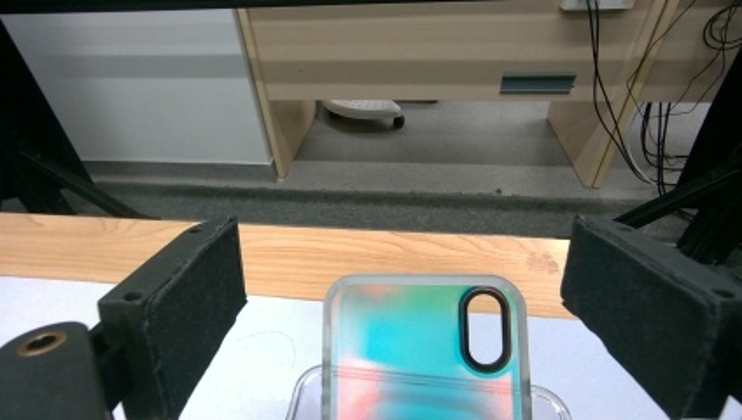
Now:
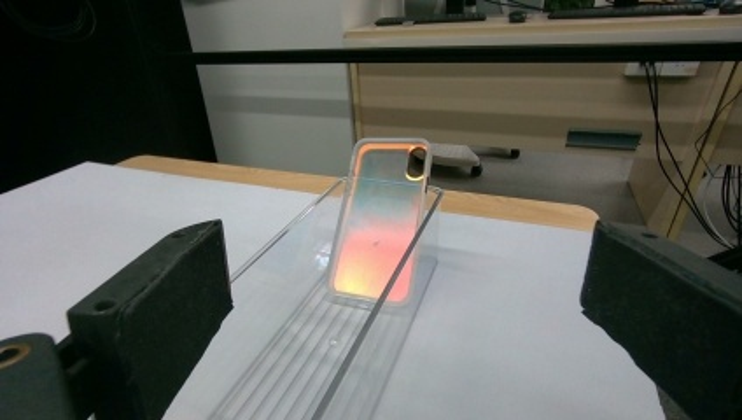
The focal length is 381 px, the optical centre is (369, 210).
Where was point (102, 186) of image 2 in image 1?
out of view
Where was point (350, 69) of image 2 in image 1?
[239, 14]
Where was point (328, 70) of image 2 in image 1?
[209, 16]
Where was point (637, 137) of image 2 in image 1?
[571, 78]
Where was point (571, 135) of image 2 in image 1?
[505, 81]
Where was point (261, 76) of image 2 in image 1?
[113, 26]
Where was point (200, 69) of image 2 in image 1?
[8, 20]
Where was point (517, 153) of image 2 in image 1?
[441, 100]
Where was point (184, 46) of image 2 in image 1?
out of view
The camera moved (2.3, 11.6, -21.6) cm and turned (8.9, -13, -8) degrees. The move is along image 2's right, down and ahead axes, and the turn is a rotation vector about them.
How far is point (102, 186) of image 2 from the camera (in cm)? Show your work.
In image 1: out of view, so can't triangulate
Depth ≈ 57.1 cm
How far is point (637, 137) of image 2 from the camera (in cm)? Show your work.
In image 1: (571, 78)
Lens distortion: small
Corrected for the turn = (571, 78) rotated by (-8.9, 13, 8) degrees = (703, 164)
Parallax in x = 703 − 637 = 66 px
Pixels from centre = 703 − 369 = 334 px
Depth = (focal length × move right − pixels from centre × move ahead) / parallax = (381 × 2.3 − 334 × (-21.6)) / 66 = (876.3 − (-7214.4)) / 66 = 8090.7 / 66 = 122.6 cm
